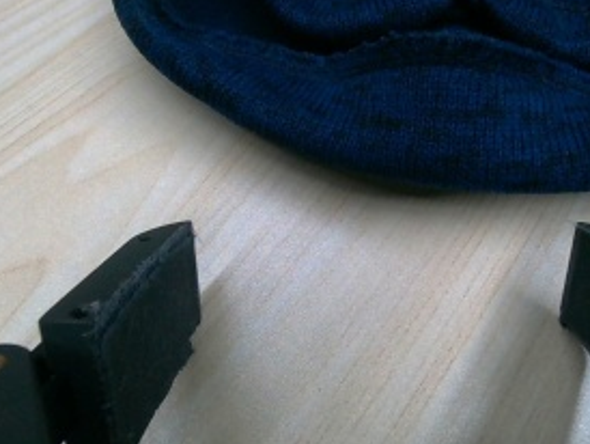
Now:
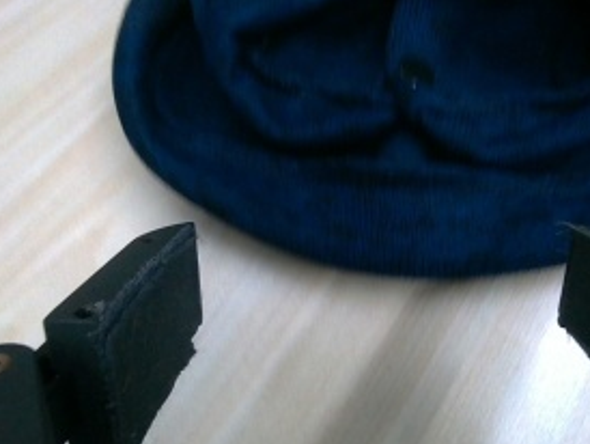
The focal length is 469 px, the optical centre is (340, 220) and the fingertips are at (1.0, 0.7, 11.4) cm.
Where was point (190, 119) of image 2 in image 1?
[198, 12]
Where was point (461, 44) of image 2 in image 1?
out of view
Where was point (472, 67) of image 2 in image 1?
out of view
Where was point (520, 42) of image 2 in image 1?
out of view
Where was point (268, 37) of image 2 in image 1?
out of view
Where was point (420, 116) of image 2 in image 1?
out of view
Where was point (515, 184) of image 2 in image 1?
out of view
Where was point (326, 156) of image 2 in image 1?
[362, 45]
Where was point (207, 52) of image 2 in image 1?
out of view
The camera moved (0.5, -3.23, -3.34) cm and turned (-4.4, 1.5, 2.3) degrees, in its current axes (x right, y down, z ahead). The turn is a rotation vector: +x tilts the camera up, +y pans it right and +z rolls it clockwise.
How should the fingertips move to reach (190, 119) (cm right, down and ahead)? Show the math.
Same point in image 1: (198, 12)
Lens distortion: small
Corrected for the turn = (198, 12) rotated by (4.4, -1.5, -2.3) degrees = (169, -28)
Disparity in y = -28 - 119 = -147 px
Pixels from centre = -28 - 220 = -248 px
Depth = (focal length * move down - pixels from centre * move ahead) / disparity = (469 * (-3.23) - (-248) * (-3.34)) / (-147) = (-1514.87 - 828.32) / (-147) = -2343.19 / (-147) = 15.9 cm
Right of the camera = (x - centre x) * depth / focal length = (190 - 340) * 15.9 / 469 = -5.1 cm
Down from the camera = (y - centre y) * depth / focal length = (119 - 220) * 15.9 / 469 = -3.4 cm
Offset = (right, down, depth) - fingertips = (-5.1, -3.4, 15.9) - (1.0, 0.7, 11.4) = (-6.1, -4.1, 4.5) cm
Is that point where the fingertips would close? no
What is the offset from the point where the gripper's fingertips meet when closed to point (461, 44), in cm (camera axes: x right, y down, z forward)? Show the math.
Same point in image 1: out of view, so can't triangulate
Estimated depth ~ 15.4 cm
Right of the camera = (x - centre x) * depth / focal length = (461 - 340) * 15.4 / 469 = 4.0 cm
Down from the camera = (y - centre y) * depth / focal length = (44 - 220) * 15.4 / 469 = -5.8 cm
Offset = (right, down, depth) - fingertips = (4.0, -5.8, 15.4) - (1.0, 0.7, 11.4) = (3.0, -6.5, 4.0) cm
Is that point where the fingertips would close? no
